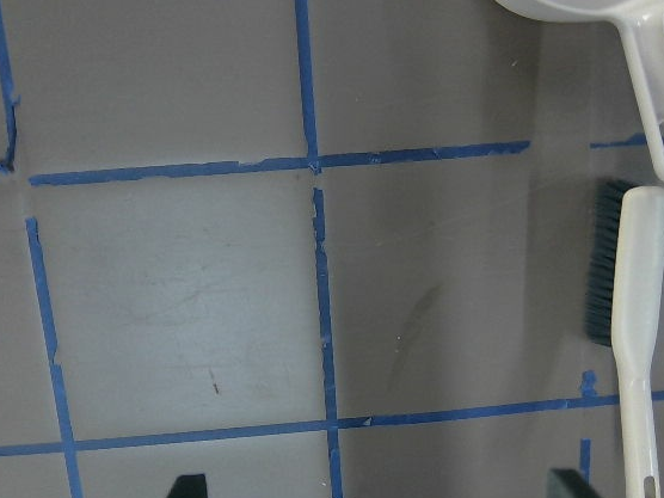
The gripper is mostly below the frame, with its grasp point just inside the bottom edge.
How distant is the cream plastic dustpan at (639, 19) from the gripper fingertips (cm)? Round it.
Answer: Something like 40 centimetres.
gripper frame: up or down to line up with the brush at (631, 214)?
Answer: It's up.
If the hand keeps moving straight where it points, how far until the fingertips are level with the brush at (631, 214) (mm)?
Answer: 285 millimetres.
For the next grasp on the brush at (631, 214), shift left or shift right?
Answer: From what I can see, right.
